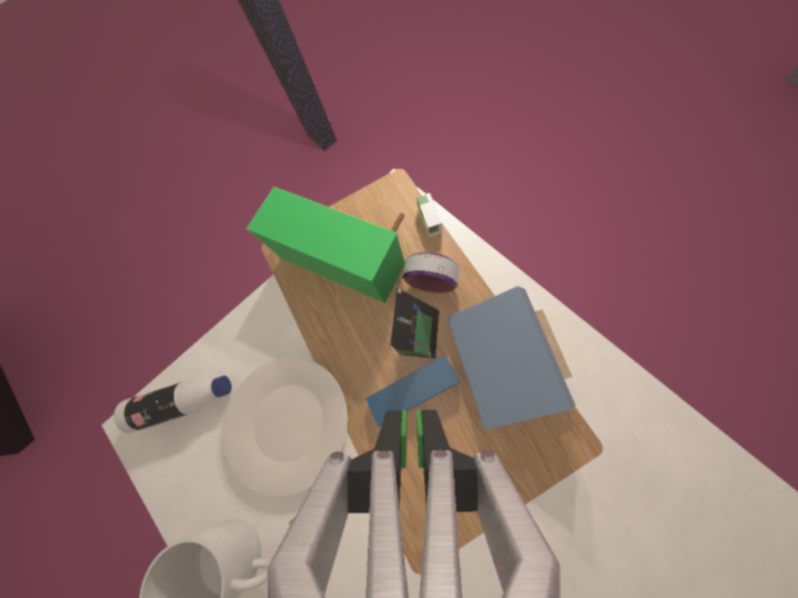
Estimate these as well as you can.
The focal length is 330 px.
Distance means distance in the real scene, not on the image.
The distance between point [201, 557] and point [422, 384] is 37.9 centimetres.
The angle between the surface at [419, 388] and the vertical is 90°.
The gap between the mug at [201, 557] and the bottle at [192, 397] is 15.2 centimetres.
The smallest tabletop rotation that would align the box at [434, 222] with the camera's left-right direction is 73°.
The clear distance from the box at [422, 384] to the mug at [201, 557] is 20.2 centimetres.
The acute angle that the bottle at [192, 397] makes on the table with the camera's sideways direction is 16°.
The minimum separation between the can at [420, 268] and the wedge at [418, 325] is 2.7 centimetres.
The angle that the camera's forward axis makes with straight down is 19°.
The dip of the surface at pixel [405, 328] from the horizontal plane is 62°.
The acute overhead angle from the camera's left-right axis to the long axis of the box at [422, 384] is 27°.
